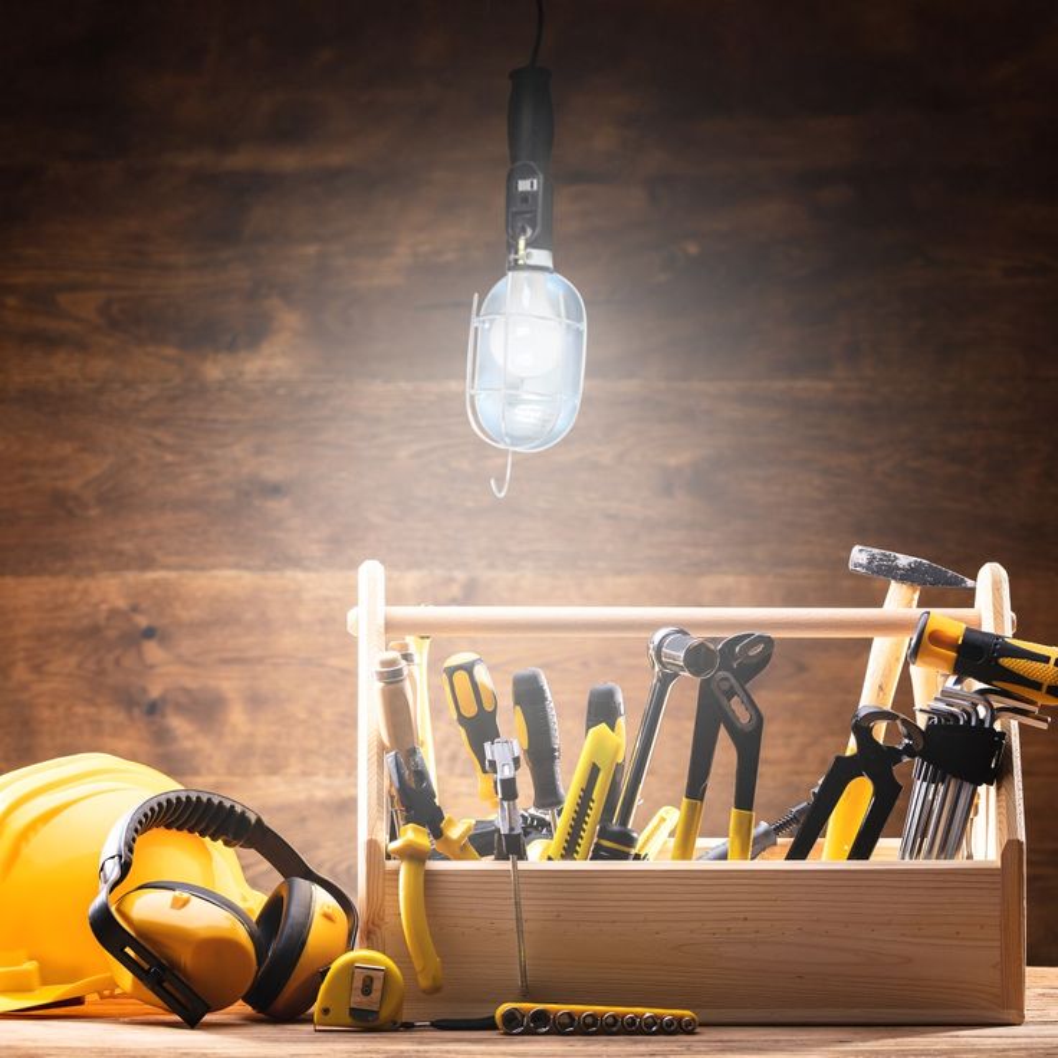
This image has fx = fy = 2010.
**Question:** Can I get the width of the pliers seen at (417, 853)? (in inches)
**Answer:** 2.3 inches

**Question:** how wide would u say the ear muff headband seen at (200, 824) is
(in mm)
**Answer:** 175 millimetres

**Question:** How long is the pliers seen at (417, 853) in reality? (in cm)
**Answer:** 16.9 centimetres

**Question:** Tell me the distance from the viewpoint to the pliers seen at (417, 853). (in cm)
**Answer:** 135.7 centimetres

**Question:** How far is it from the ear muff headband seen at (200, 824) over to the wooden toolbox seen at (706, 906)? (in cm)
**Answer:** 36.8 centimetres

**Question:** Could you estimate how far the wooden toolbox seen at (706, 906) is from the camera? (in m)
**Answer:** 1.361 metres

